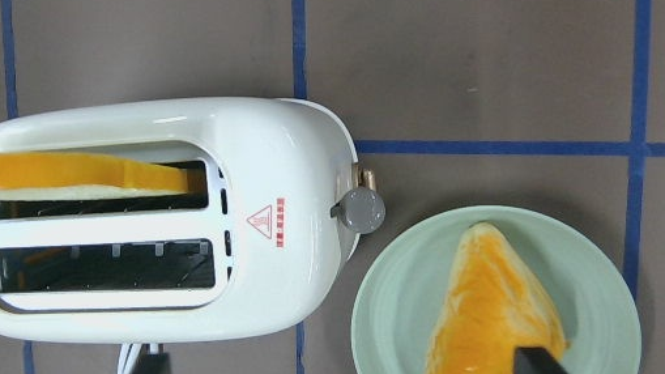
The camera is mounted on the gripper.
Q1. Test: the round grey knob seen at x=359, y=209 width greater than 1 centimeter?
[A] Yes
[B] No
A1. A

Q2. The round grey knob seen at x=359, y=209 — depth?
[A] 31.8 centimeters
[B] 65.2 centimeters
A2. A

